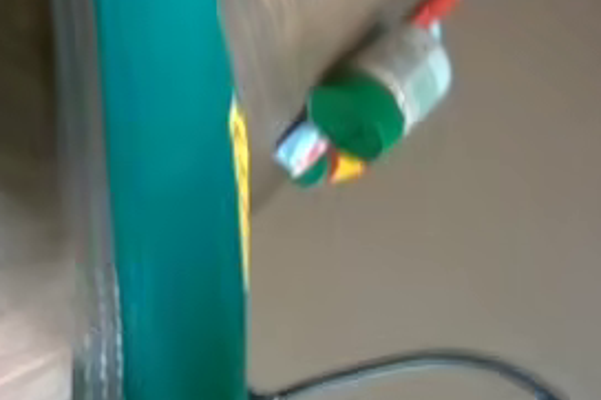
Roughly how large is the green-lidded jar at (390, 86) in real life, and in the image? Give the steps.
True size ≈ 9.8 cm
Edge pixels: (327, 138), (440, 46)
Apparent size = sqrt((440 - 327)^2 + (138 - 46)^2) = 146 px
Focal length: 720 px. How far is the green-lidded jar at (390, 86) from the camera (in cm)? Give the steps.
Distance from the camera = focal length * true size / apparent size = 720 * 9.8 / 146 = 48.3 cm
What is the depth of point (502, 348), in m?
0.797
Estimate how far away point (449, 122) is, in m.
0.800
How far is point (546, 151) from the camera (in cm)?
78.7
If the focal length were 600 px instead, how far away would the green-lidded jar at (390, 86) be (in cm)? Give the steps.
Distance from the camera = focal length * true size / apparent size = 600 * 9.8 / 146 = 40.3 cm
